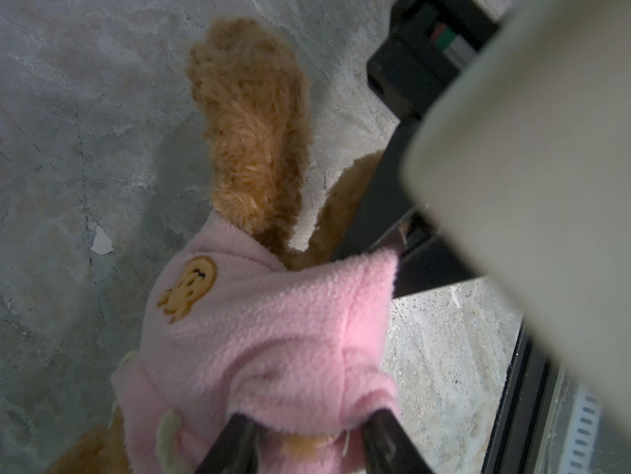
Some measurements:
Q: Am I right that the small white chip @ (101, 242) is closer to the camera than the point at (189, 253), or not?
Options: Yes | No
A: No
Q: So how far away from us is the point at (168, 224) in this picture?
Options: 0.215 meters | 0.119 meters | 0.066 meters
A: 0.215 meters
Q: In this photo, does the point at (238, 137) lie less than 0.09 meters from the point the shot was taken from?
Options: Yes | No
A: No
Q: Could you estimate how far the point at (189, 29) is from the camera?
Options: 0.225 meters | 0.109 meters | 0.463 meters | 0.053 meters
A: 0.225 meters
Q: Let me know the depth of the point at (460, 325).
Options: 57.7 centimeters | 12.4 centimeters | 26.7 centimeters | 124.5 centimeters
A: 26.7 centimeters
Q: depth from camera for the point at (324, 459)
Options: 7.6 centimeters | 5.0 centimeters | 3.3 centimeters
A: 7.6 centimeters
